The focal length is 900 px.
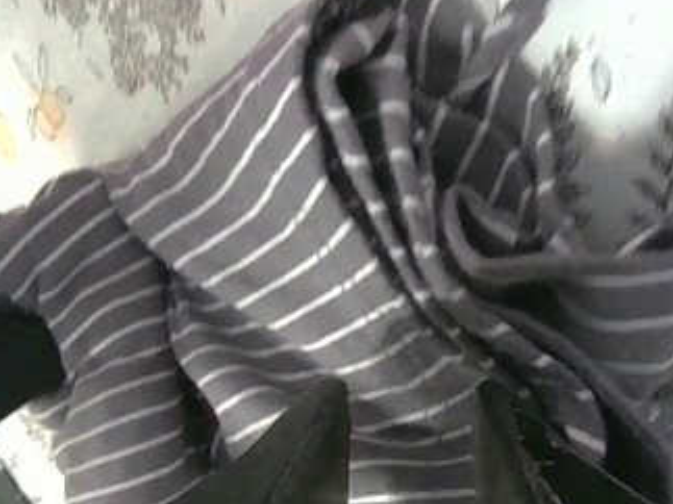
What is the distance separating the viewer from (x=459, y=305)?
5.10 inches

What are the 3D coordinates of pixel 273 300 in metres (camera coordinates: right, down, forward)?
(-0.010, 0.008, 0.155)

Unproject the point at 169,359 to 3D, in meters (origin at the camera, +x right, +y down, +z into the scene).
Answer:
(-0.033, 0.022, 0.183)

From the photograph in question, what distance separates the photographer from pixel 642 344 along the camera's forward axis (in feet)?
0.401

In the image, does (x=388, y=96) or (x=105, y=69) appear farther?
(x=105, y=69)

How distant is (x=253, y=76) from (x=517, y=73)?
0.141 ft

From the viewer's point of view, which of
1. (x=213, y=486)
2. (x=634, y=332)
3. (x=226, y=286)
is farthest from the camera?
(x=226, y=286)

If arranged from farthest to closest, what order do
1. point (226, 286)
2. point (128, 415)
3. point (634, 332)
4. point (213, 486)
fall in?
point (128, 415) > point (226, 286) > point (634, 332) > point (213, 486)

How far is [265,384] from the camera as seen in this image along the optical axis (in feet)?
0.535

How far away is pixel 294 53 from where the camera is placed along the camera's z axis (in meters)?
0.136

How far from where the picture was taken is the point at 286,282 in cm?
15.1

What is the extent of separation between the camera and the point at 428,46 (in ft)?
0.439

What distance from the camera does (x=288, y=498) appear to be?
92 millimetres

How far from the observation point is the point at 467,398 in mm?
139

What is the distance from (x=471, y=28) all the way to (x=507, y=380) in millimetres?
51

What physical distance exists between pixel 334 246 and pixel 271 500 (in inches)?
2.21

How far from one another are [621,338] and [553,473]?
0.034 metres

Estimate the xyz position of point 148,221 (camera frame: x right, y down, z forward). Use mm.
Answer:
(-35, -6, 176)

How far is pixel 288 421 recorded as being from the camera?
11.9 centimetres

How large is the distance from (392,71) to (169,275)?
0.232 feet

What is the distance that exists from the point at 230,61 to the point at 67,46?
59 mm
